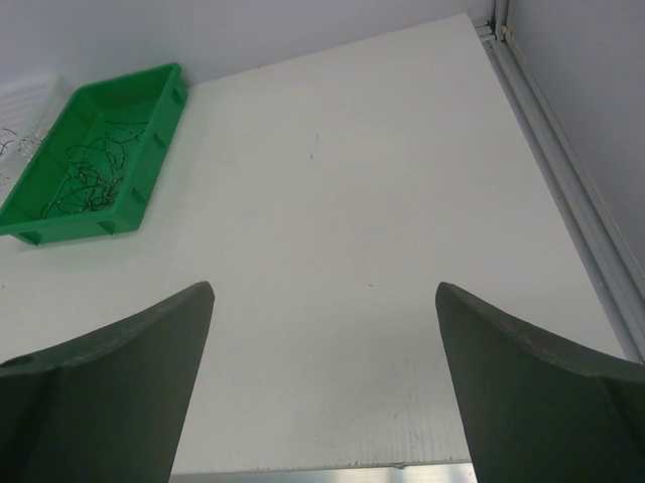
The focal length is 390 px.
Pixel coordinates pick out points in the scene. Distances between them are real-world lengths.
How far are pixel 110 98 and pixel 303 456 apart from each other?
799 mm

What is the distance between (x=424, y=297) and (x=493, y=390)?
33.5 cm

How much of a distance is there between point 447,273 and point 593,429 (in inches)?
15.15

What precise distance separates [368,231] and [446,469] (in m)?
0.267

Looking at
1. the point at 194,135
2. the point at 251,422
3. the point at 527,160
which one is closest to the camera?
the point at 251,422

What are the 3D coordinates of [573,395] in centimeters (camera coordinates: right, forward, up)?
(4.3, 6.6, -2.6)

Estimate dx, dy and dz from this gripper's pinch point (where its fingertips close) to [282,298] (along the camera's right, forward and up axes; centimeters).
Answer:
(-4.8, 32.3, -4.4)

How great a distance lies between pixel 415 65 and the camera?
0.655m

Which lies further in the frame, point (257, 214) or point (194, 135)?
point (194, 135)

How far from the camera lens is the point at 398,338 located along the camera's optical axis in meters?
0.410

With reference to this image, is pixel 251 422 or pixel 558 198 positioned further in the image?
pixel 558 198

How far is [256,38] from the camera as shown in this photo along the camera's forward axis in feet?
2.426

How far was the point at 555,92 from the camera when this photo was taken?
0.538m

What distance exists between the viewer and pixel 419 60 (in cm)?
65.9

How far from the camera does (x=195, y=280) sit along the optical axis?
0.524 m

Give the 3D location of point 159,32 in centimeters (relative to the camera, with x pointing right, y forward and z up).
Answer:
(-30.6, 72.5, 39.9)

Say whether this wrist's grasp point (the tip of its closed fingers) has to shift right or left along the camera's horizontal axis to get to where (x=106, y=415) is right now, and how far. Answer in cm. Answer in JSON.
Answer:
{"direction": "left", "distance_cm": 4.3}

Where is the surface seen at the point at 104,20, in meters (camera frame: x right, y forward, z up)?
(-0.397, 0.704, 0.410)

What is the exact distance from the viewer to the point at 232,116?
0.715m

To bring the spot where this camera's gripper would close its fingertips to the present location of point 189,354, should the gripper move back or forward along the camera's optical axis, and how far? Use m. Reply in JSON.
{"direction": "back", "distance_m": 0.023}

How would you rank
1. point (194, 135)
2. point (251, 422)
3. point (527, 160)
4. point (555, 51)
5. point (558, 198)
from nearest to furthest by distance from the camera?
point (251, 422) < point (558, 198) < point (527, 160) < point (555, 51) < point (194, 135)

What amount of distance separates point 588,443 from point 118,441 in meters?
0.091

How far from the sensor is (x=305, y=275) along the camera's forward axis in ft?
1.582

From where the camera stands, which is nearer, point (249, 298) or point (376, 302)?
point (376, 302)

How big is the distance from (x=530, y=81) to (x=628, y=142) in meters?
0.230

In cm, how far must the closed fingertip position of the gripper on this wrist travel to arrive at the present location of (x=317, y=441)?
28.3

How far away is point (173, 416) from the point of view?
114 mm
